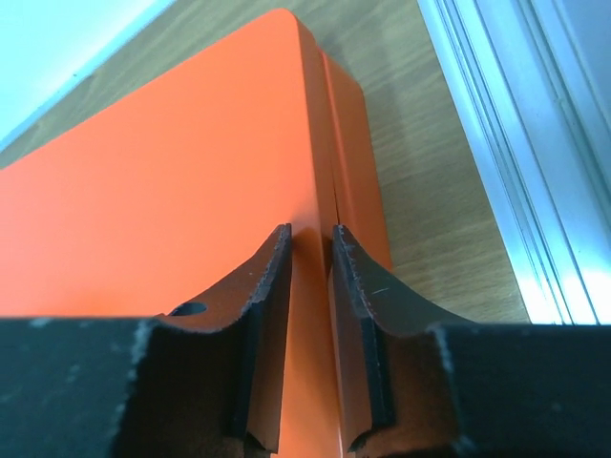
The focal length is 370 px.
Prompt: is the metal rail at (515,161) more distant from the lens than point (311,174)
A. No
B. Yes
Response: B

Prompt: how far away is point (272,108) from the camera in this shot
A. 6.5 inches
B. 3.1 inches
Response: A

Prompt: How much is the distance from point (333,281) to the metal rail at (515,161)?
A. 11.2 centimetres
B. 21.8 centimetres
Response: A

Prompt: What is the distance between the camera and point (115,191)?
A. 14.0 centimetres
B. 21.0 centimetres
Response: B

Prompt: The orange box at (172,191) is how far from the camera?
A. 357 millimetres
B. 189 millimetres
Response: B

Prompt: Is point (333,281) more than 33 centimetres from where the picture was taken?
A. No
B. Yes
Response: A

